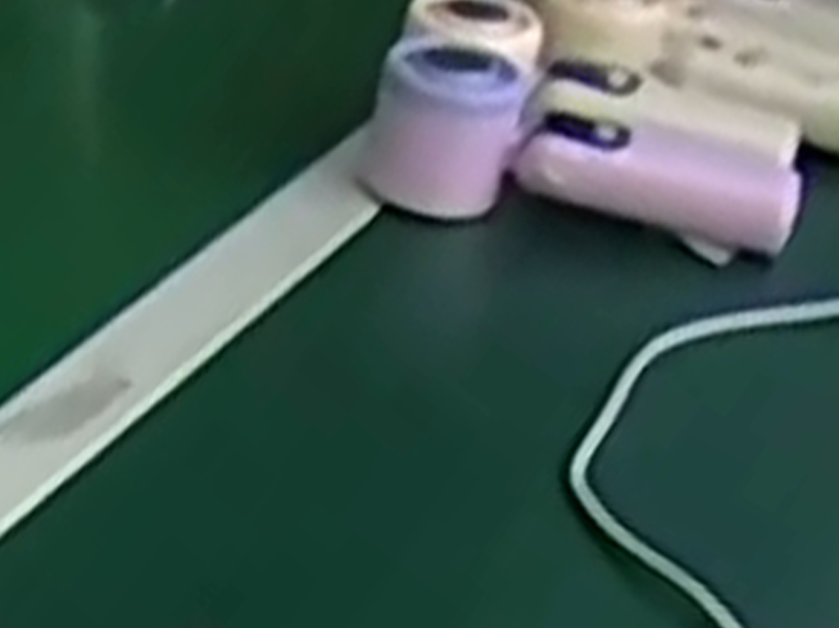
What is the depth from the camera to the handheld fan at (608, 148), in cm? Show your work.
Edges: (372, 113), (799, 209)
Physical size parallel to the image plane ~ 17.9 cm
Size in the image = sqrt((799 - 372)**2 + (209 - 113)**2) = 438 px
Focal length ~ 2140 px
Distance = focal length * physical size / size in the image = 2140 * 17.9 / 438 = 87.5 cm
